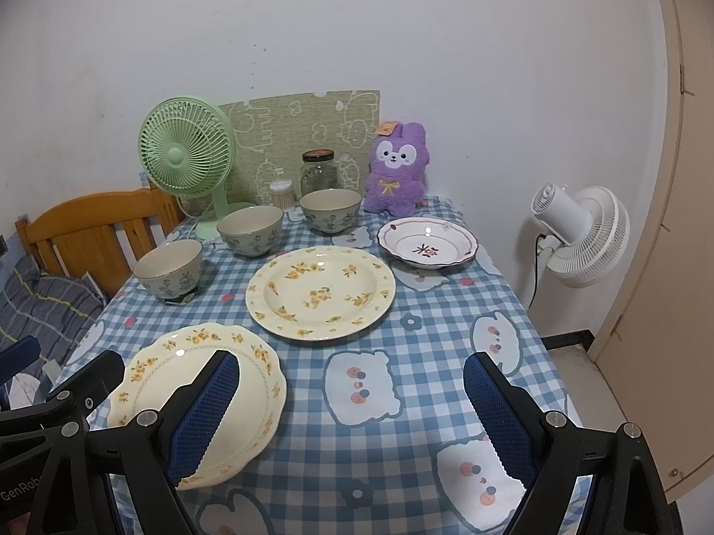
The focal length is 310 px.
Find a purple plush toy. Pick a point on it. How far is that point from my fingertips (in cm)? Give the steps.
Where the fingertips would meet: at (353, 355), depth ≈ 12.9 cm
Purple plush toy: at (401, 156), depth ≈ 62.6 cm
Ahead = object depth - fingertip depth = 62.6 - 12.9 = 49.7 cm
Right of the fingertips ≈ 10.8 cm
Down from the fingertips ≈ -28.8 cm
Distance = √(ahead² + right² + down²) = √(49.7² + 10.8² + (-28.8)²) = 58.4 cm
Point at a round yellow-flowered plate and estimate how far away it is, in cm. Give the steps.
Location: (315, 291)
Opposite edges: (246, 293), (394, 293)
Span in pixels = 394 - 246 = 148 px
True span ≈ 20.2 cm
Distance from the camera = focal length × true span / span in pixels = 310 × 20.2 / 148 = 42.3 cm
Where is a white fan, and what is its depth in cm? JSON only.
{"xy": [588, 225], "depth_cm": 58.5}
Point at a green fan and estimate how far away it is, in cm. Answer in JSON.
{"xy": [186, 142], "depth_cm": 46.3}
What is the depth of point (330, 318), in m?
0.396
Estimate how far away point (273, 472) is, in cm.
23.0
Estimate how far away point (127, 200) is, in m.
0.708
